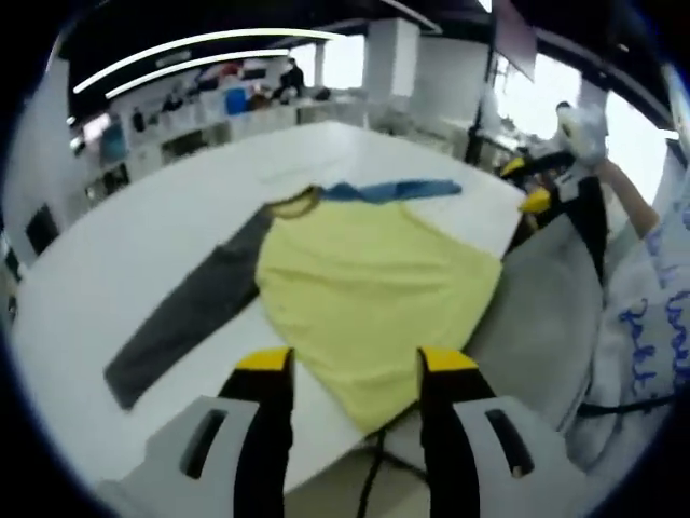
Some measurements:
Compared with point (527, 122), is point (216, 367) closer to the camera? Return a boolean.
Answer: True
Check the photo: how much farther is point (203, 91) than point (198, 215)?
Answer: Approximately 2.89 metres
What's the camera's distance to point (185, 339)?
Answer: Approximately 0.23 metres
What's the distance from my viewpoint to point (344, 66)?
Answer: Approximately 3.94 metres
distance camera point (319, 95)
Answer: Approximately 2.58 metres
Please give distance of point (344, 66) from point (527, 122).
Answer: Approximately 3.99 metres
